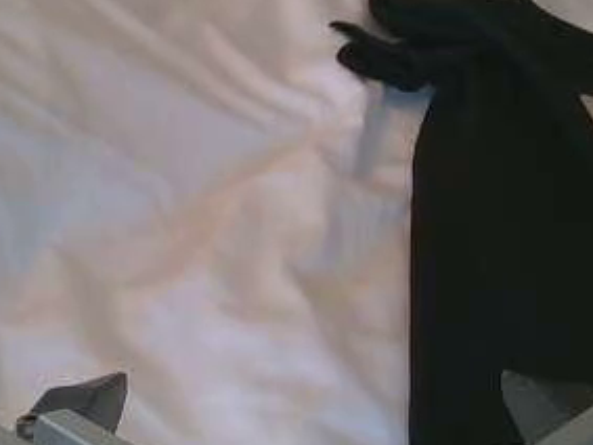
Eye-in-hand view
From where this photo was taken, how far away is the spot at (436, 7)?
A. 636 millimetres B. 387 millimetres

A. 636 millimetres

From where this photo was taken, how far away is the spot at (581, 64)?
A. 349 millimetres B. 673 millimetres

B. 673 millimetres

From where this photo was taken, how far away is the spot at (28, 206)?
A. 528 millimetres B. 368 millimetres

B. 368 millimetres

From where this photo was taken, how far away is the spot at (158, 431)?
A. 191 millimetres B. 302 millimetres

B. 302 millimetres

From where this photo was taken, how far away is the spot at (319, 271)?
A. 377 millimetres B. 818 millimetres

A. 377 millimetres

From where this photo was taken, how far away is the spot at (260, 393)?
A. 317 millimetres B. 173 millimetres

A. 317 millimetres

